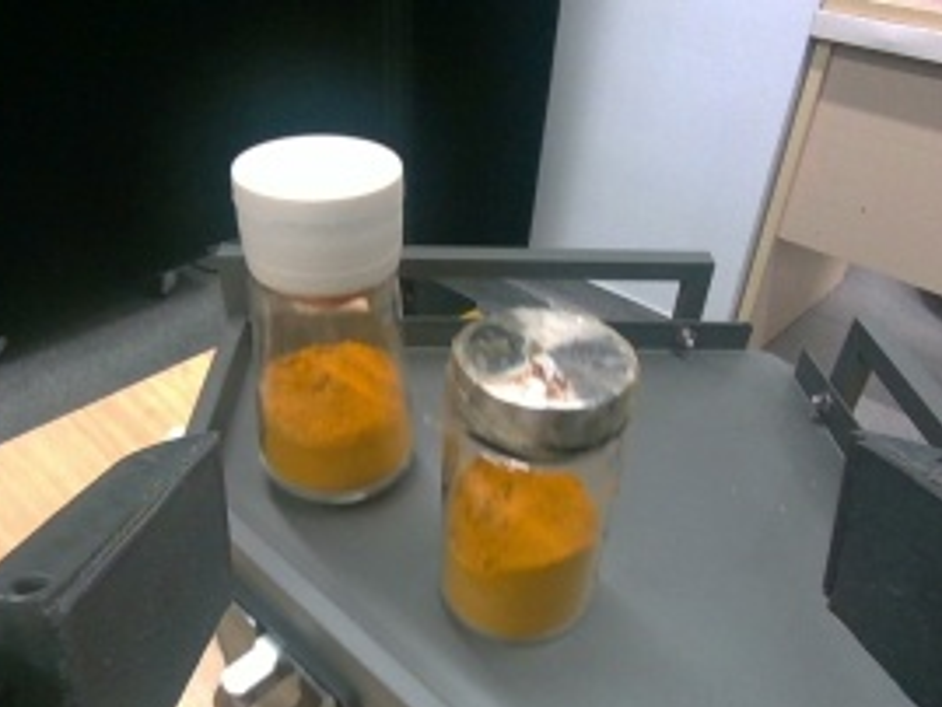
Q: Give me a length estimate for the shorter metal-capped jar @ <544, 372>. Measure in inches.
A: 4.5 inches
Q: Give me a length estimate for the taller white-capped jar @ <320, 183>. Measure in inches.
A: 5.5 inches
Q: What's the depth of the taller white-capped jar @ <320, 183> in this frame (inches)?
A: 9.6 inches
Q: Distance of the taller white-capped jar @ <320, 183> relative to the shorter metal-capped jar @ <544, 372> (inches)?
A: 3.8 inches
